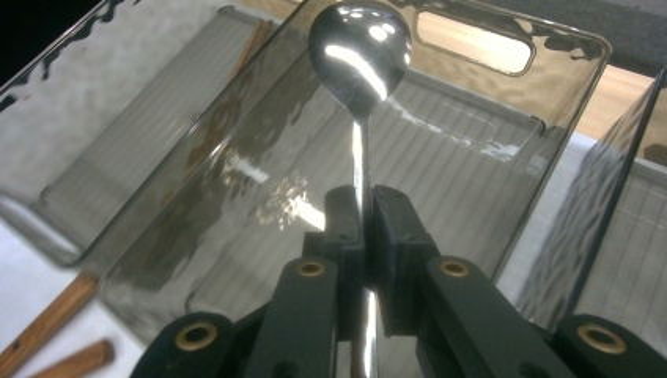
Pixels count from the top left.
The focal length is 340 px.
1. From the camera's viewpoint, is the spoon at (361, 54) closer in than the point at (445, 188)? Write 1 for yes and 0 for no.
1
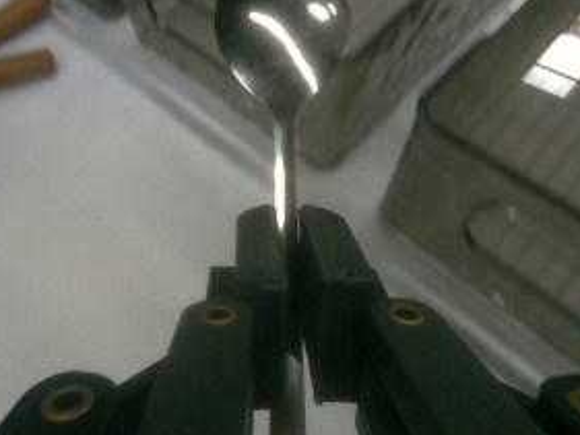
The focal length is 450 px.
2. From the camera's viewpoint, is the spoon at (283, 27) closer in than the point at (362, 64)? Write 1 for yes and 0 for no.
1
